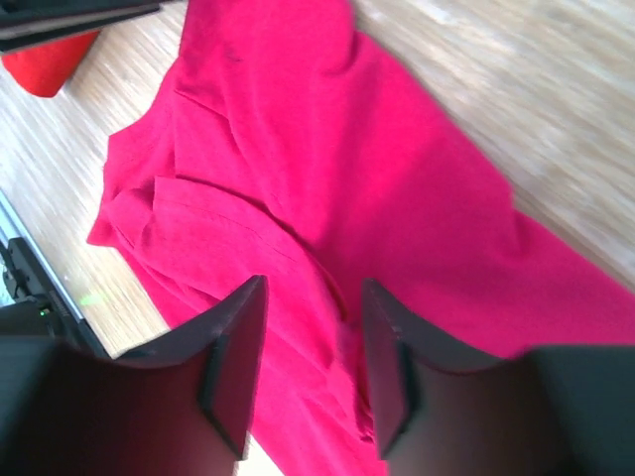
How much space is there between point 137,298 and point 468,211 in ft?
0.847

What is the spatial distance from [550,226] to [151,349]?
138 millimetres

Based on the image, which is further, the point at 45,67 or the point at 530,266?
the point at 45,67

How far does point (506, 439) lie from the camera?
0.127 feet

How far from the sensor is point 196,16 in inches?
8.17

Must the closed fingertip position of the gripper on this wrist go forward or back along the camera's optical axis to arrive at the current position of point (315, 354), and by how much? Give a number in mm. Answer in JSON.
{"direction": "forward", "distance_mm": 40}

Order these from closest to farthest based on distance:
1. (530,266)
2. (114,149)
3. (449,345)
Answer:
(449,345) < (530,266) < (114,149)

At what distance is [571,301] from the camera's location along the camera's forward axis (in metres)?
0.136

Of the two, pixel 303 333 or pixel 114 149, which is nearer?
pixel 303 333

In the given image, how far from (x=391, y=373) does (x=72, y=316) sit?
38.2cm

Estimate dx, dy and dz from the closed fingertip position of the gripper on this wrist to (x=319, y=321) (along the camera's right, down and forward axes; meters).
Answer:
(0.003, 0.022, 0.036)

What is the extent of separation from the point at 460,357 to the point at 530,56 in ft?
0.388

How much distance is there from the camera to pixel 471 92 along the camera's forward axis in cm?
14.8

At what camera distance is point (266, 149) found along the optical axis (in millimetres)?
186

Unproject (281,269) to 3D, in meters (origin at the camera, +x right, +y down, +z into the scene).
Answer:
(-0.019, 0.016, 0.197)

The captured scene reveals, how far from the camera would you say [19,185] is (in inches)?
15.26

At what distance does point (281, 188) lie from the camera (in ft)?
0.605

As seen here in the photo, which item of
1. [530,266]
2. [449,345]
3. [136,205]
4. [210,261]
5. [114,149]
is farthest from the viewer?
[114,149]

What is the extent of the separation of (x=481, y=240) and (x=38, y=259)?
0.423 metres

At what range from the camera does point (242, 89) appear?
0.191 m

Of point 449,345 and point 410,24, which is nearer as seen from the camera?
point 449,345

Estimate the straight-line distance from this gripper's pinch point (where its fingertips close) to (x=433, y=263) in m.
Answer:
0.051

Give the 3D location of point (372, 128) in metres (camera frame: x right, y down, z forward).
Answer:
(0.022, -0.046, 0.163)

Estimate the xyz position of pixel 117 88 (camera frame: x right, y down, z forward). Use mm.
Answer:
(-142, -105, 271)

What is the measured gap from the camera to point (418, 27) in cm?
15.5

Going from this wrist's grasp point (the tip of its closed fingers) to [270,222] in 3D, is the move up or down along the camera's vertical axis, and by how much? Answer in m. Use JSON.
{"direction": "up", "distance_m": 0.025}

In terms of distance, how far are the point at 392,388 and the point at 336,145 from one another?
115mm
